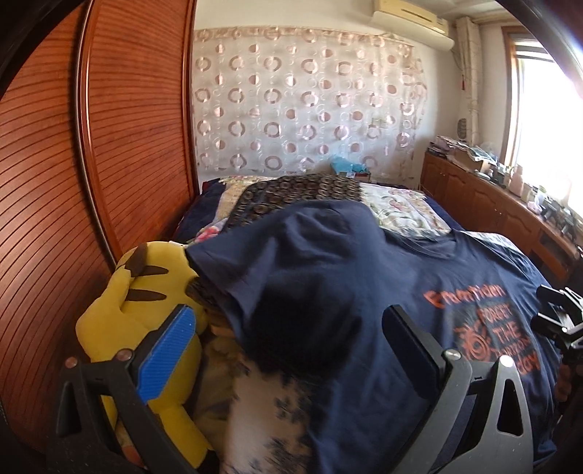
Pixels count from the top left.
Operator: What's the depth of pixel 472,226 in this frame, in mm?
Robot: 1332 millimetres.
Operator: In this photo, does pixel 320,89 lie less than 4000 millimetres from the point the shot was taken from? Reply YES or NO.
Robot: YES
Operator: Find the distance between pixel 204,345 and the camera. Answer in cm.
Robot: That's 41.9 centimetres.
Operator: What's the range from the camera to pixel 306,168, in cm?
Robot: The camera is 201.8 centimetres from pixel 306,168.
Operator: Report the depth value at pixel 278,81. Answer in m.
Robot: 1.565 metres or so.
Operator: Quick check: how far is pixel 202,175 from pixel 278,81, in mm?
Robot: Estimated: 1141 millimetres.
